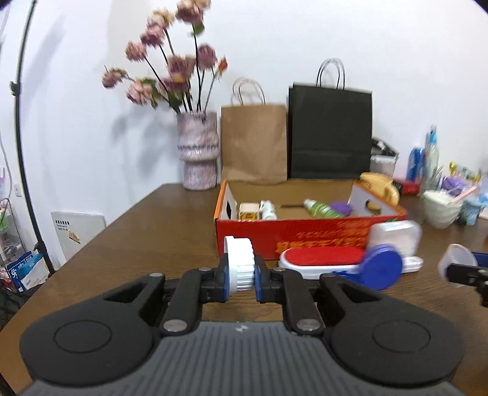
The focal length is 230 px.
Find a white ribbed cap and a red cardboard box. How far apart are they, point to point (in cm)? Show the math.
White ribbed cap: at (239, 250), depth ≈ 14.0 cm
Red cardboard box: at (295, 228), depth ≈ 31.7 cm
Difference in the image plane ≈ 7.7 cm
Depth difference = 31.7 - 14.0 = 17.7 cm
Straight-line distance = sqrt(difference in the image plane^2 + depth difference^2) = sqrt(7.7^2 + 17.7^2) = 19.3 cm
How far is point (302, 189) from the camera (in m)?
0.532
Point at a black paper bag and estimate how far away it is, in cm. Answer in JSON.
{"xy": [329, 121], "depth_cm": 59.1}
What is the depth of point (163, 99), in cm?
58.2
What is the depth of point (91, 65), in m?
0.660
